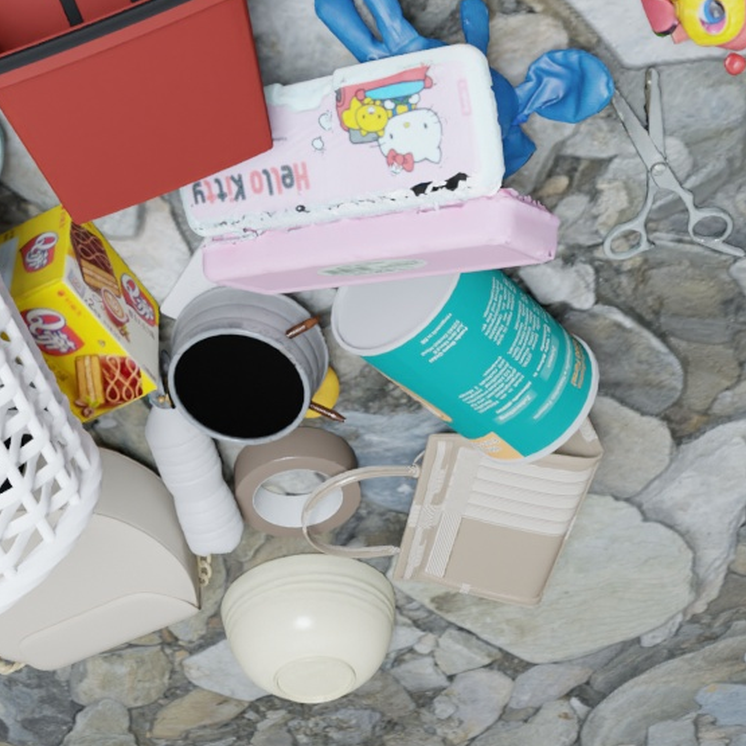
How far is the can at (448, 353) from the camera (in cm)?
77.5
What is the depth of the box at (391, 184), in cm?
67.3
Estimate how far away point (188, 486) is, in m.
0.86
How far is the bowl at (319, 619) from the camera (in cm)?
103.2
